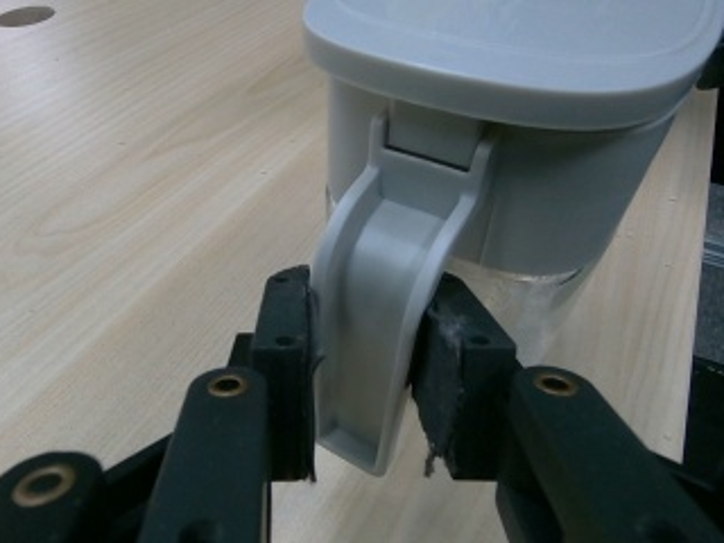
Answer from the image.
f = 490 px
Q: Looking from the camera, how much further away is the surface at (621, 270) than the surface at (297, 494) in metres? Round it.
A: Close to 0.07 metres.
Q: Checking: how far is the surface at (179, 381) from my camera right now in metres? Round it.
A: The depth is 0.17 metres.
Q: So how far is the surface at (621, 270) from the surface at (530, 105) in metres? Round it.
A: Just about 0.17 metres.
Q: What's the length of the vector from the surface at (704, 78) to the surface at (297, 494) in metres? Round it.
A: It comes to 0.24 metres.
